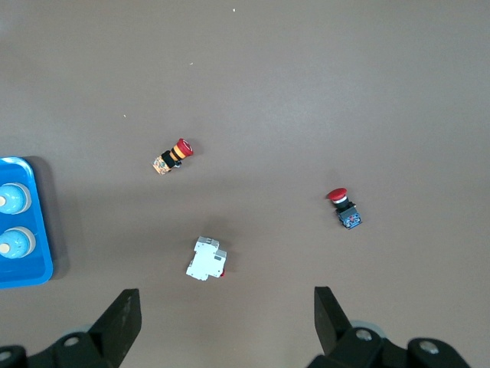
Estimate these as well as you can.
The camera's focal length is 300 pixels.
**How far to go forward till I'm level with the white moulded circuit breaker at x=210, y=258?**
412 millimeters.

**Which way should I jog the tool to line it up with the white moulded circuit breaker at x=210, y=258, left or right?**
Left.

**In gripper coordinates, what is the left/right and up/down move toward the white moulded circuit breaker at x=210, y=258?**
58 millimeters to the left, then 134 millimeters down.

